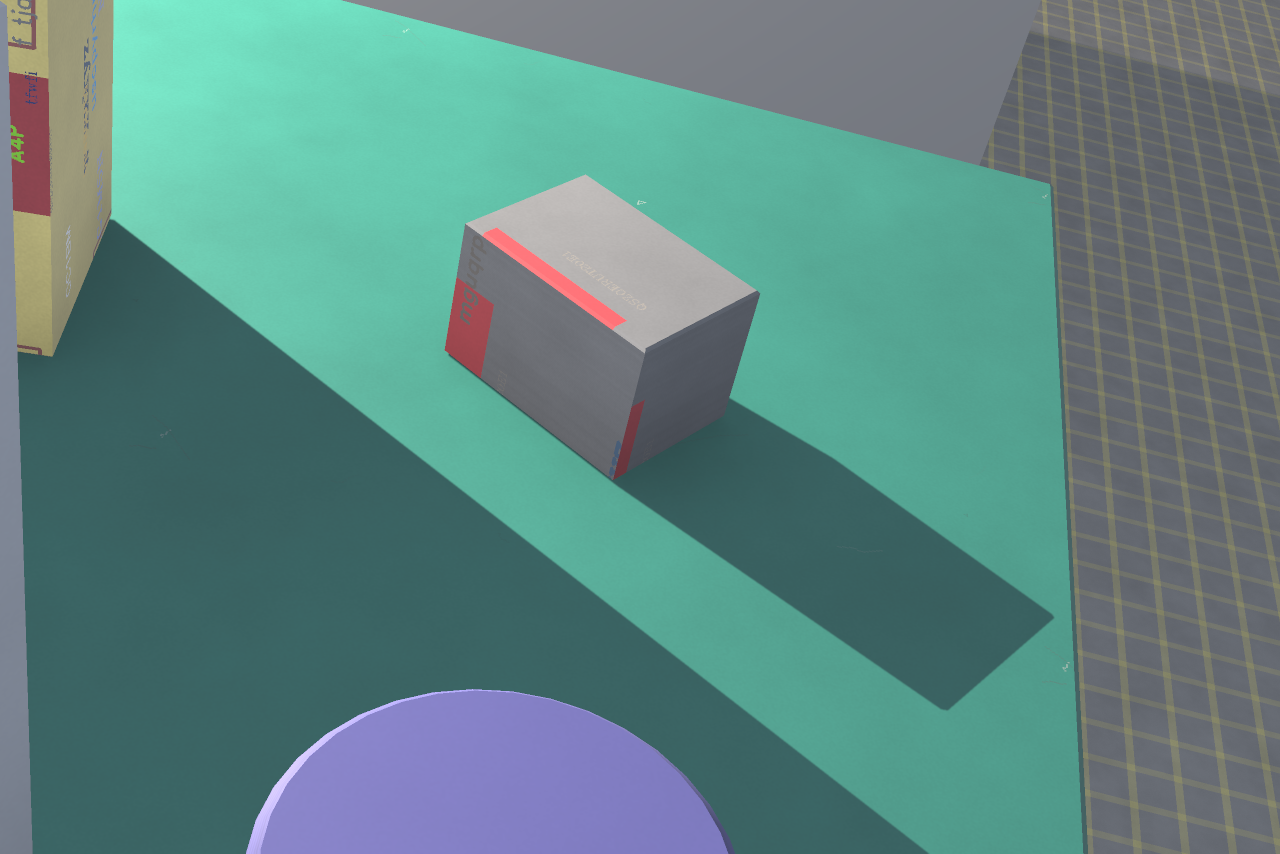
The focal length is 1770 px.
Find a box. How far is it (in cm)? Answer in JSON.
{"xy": [598, 322], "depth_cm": 44.3}
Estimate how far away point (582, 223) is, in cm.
47.3
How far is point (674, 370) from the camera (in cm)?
45.3
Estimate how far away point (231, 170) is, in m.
0.537
